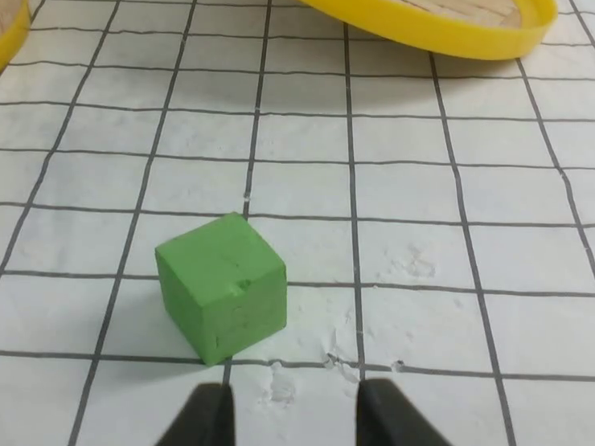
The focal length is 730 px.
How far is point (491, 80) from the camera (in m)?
0.393
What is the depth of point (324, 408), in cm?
24.6
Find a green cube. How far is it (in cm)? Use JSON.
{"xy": [223, 289], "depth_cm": 23.9}
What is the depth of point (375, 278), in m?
0.289
